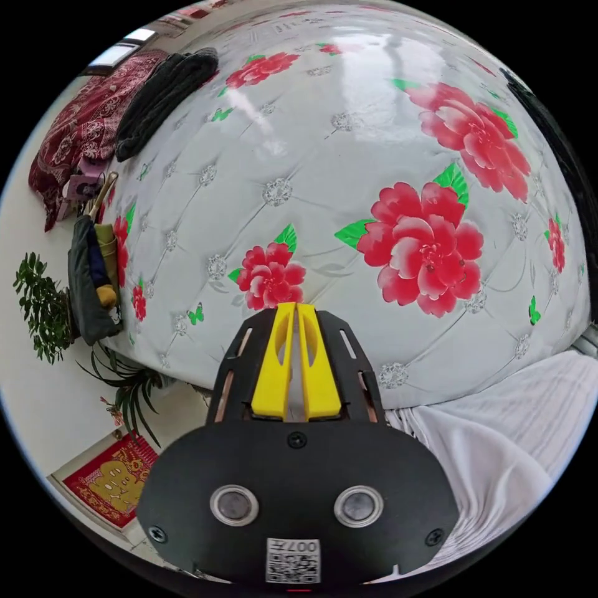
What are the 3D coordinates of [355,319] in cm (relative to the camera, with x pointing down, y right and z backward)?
(2.2, 8.1, -25.2)

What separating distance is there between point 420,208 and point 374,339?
0.212 m

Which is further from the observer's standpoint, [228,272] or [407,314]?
[228,272]

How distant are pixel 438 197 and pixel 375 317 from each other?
0.219 metres

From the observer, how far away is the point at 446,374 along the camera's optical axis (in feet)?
0.703

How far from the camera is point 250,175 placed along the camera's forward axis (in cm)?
26.8

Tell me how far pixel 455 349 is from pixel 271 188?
0.407m

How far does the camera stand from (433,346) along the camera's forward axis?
0.722 feet

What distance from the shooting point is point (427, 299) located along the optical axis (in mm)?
218

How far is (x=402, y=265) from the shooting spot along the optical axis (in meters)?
0.225

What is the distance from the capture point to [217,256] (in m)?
0.309

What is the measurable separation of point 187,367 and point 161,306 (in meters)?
0.182

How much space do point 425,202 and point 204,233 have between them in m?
0.408

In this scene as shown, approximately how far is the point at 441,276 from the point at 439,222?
8.3 centimetres

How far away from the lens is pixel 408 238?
21.7cm

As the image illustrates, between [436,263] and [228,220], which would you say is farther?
[228,220]

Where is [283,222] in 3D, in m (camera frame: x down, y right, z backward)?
(-0.132, -0.030, -0.265)

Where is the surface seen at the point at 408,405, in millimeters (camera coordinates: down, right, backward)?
(175, 186, -238)

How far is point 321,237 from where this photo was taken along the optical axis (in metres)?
0.253

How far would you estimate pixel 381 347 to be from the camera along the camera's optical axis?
24.4cm
